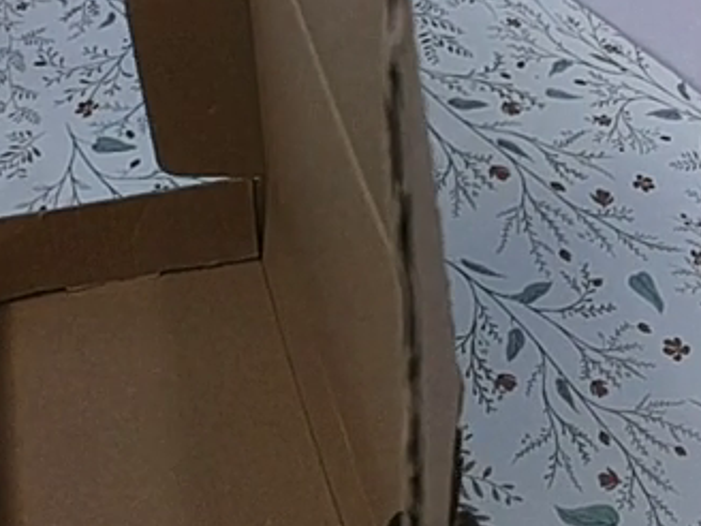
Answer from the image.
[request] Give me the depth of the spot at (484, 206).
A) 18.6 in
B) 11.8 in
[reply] A)
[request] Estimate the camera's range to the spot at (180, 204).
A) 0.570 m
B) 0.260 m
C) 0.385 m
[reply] C)
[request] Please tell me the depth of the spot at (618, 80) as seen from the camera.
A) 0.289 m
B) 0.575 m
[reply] B)
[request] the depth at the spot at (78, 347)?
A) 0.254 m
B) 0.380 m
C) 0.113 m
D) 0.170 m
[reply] B)
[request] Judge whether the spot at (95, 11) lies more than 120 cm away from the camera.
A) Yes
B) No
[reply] B)
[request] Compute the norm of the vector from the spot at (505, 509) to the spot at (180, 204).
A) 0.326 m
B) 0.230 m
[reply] B)
